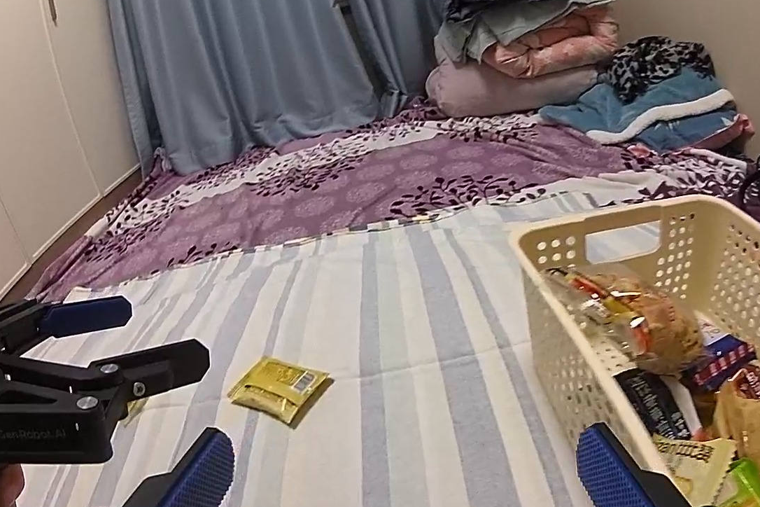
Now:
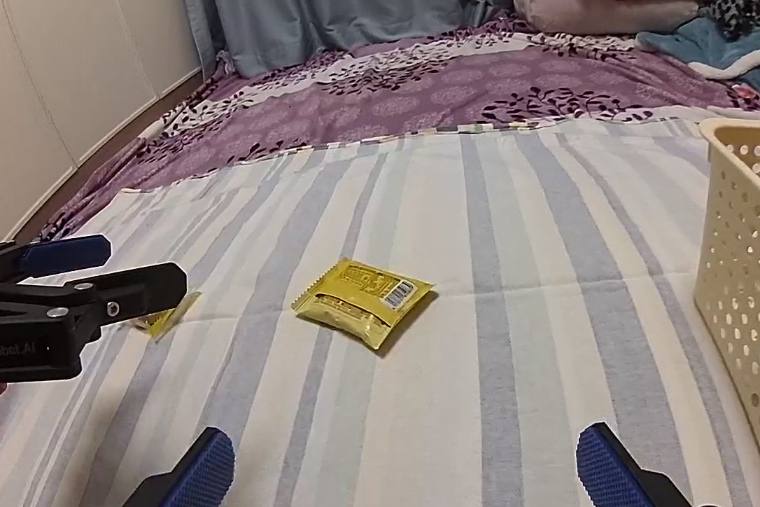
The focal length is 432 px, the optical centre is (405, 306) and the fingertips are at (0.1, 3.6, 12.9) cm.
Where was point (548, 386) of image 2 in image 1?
[411, 440]
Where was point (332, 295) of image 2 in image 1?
[256, 385]
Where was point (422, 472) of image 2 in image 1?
[322, 504]
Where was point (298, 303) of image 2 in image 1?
[232, 393]
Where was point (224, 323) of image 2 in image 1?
[177, 409]
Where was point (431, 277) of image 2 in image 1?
[328, 367]
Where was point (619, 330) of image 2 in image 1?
[468, 394]
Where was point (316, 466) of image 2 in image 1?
out of view
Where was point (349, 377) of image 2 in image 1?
[271, 444]
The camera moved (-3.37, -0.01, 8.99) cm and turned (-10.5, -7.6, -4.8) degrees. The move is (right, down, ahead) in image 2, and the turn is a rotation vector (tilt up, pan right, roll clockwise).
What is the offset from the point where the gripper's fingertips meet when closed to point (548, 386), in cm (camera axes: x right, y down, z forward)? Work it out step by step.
Same point in image 1: (411, 440)
Lens distortion: too large to triangulate
Depth ≈ 20.1 cm
Right of the camera ≈ 7.0 cm
Down from the camera ≈ 3.9 cm
Offset = (right, down, depth) - fingertips = (7.0, 3.9, 20.1) - (0.1, 3.6, 12.9) = (6.9, 0.3, 7.2) cm
Would the fingertips close on that exact spot? no
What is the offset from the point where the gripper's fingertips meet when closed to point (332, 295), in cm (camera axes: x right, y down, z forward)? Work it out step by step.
Same point in image 1: (256, 385)
Lens distortion: too large to triangulate
Depth ≈ 27.1 cm
Right of the camera = (x - centre x) · depth / focal length = (332 - 405) · 27.1 / 432 = -4.6 cm
Down from the camera = (y - centre y) · depth / focal length = (295 - 306) · 27.1 / 432 = -0.7 cm
Offset = (right, down, depth) - fingertips = (-4.6, -0.7, 27.1) - (0.1, 3.6, 12.9) = (-4.7, -4.3, 14.2) cm
Would the fingertips close on that exact spot? no
